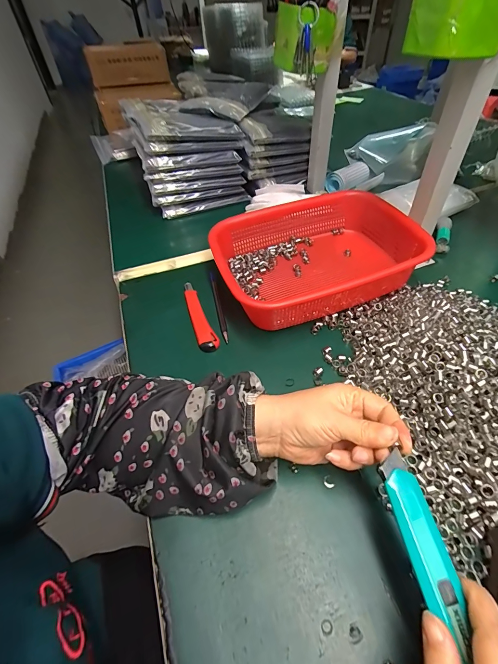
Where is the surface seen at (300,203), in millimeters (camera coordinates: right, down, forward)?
(86, -217, 498)

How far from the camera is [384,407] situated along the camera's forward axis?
0.266m

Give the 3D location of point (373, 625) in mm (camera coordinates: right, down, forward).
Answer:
(90, 206, 245)

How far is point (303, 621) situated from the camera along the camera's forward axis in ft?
0.821

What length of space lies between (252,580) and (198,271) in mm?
388

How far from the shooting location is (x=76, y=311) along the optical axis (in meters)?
2.109

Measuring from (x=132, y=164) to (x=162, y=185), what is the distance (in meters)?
0.402

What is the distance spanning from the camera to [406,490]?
0.229m

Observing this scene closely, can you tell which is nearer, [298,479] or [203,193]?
[298,479]

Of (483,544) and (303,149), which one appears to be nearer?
(483,544)

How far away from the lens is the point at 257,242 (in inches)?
20.24

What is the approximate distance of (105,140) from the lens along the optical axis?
3.183ft

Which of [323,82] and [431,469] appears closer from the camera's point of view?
[431,469]

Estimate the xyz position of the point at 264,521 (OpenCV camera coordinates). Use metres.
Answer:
(0.014, 0.159, 0.290)

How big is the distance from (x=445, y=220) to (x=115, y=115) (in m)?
1.070

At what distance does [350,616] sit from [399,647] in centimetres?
3.4

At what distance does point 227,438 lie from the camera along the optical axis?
26.2 cm

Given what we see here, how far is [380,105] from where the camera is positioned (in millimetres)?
1268

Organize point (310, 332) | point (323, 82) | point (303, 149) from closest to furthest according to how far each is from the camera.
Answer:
1. point (310, 332)
2. point (323, 82)
3. point (303, 149)

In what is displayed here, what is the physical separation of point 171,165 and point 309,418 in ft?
1.785

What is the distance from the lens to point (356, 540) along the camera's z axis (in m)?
0.275

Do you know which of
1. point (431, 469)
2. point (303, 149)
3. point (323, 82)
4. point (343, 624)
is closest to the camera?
point (343, 624)

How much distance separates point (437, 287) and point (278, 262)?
24.3 cm
